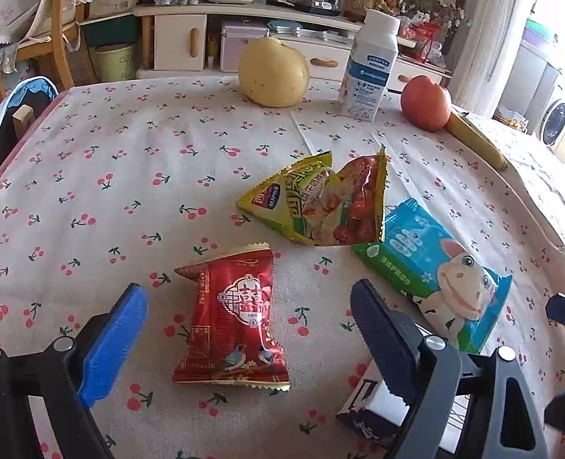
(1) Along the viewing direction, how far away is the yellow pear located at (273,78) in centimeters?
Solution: around 26.1 cm
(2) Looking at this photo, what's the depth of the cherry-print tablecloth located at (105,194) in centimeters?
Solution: around 17.5 cm
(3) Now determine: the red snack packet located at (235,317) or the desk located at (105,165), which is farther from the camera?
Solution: the desk
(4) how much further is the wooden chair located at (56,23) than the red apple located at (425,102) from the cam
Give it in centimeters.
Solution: around 29.1 cm
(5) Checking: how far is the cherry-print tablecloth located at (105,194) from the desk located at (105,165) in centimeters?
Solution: around 3.5 cm
